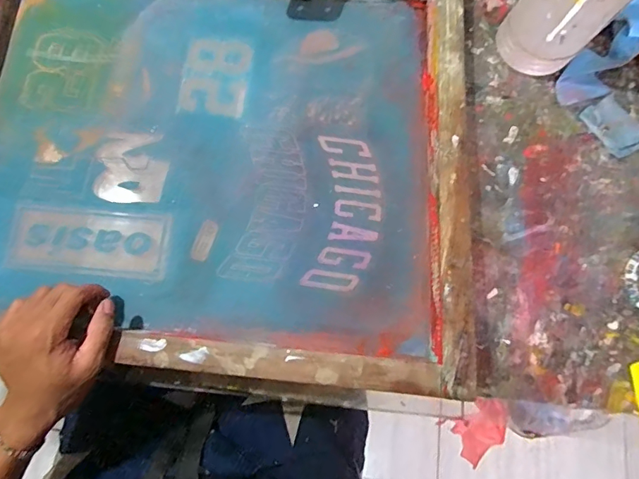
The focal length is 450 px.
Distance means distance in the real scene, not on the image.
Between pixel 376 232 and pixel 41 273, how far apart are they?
34.9cm

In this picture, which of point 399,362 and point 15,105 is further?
point 15,105

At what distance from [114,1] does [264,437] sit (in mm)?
536

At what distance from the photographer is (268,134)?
1.576 feet

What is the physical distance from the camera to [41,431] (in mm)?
368

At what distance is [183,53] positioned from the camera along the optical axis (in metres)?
0.485

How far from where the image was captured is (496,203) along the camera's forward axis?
1.617 feet

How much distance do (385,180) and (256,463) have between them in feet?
1.057

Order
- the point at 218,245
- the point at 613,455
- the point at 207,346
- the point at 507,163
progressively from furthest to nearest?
1. the point at 613,455
2. the point at 507,163
3. the point at 218,245
4. the point at 207,346

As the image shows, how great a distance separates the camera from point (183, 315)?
0.440 meters

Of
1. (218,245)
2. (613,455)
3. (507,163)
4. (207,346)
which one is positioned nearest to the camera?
(207,346)

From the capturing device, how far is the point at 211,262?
17.66 inches

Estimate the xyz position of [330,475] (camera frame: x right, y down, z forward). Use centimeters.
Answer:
(0.7, 24.8, 50.4)

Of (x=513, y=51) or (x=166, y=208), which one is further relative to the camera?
(x=513, y=51)

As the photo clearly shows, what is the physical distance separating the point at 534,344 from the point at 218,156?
14.55 inches

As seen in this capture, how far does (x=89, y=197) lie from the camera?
453mm

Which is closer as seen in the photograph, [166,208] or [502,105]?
[166,208]

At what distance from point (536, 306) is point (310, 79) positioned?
1.096 feet

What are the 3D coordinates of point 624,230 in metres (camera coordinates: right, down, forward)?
(0.307, -0.012, 0.496)

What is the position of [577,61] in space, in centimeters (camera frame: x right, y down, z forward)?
(28.6, -20.2, 52.0)

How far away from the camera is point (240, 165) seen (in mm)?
468

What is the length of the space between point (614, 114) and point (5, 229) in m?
0.667

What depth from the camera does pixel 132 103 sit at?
480mm
